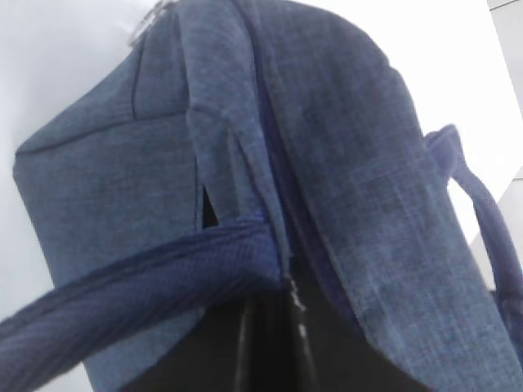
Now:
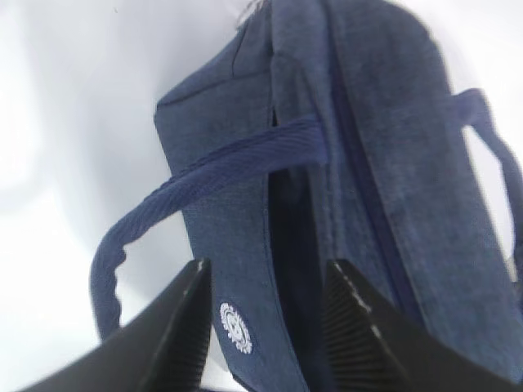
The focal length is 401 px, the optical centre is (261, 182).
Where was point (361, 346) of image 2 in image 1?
on the gripper
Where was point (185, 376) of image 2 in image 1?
on the gripper
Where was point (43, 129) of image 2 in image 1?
out of view
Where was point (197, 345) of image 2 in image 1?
on the gripper
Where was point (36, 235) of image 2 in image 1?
out of view
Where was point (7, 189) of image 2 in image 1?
out of view
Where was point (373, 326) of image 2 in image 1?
on the gripper
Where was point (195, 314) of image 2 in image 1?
on the gripper
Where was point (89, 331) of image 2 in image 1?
out of view
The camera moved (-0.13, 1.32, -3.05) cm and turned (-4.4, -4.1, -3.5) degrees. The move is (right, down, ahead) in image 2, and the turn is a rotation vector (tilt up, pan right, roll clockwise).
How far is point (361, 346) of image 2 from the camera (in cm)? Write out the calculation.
In image 1: it moves with the camera, so can't triangulate
Depth ≈ 8.4 cm
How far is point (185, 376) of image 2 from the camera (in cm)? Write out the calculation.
In image 1: it moves with the camera, so can't triangulate
Depth ≈ 8.6 cm
